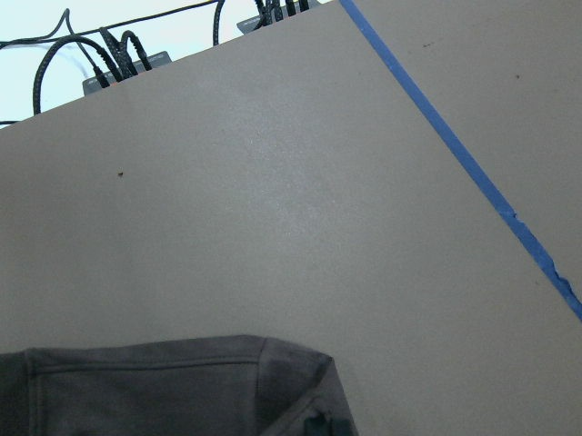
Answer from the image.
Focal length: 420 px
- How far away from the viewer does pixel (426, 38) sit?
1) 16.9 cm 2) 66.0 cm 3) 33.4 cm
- 3)
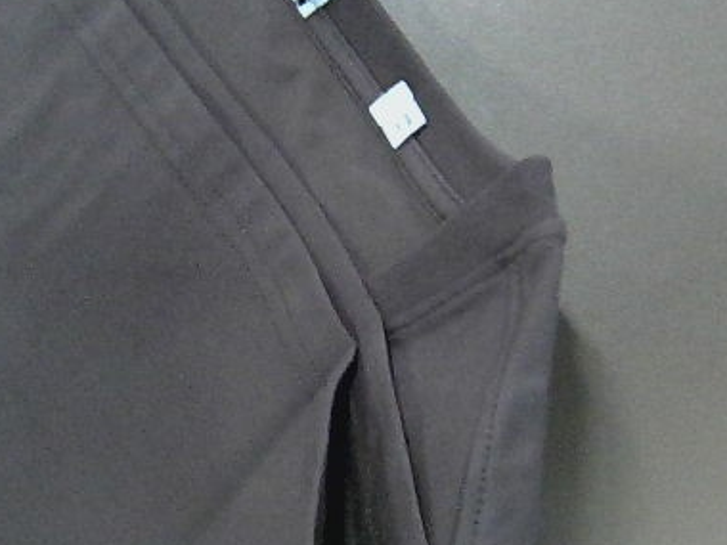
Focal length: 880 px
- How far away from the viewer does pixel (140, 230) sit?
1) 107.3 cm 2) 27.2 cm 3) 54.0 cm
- 2)
